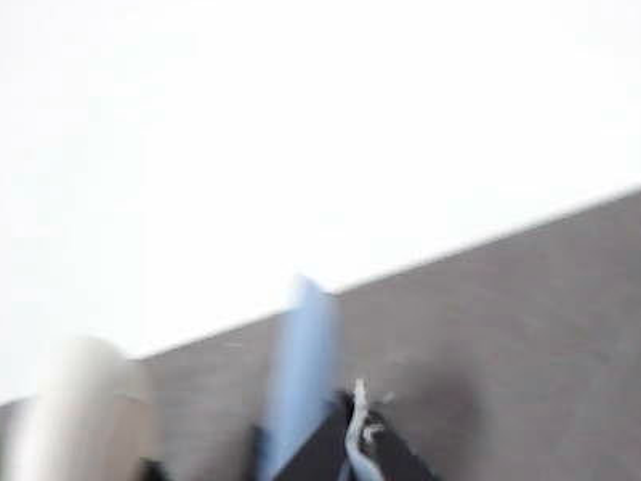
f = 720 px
distance camera pixel (x=154, y=159)
About 0.823m
What distance separates pixel (x=415, y=0) from the camera?
About 0.736m
If you measured from the camera, would pixel (x=388, y=291) or pixel (x=481, y=351) be closer?
Pixel (x=481, y=351)
Need to know if pixel (x=633, y=105) is further from the camera than pixel (x=122, y=400). Answer yes or no.
Yes
What distance is pixel (x=149, y=185) from the camera at?
About 0.834m
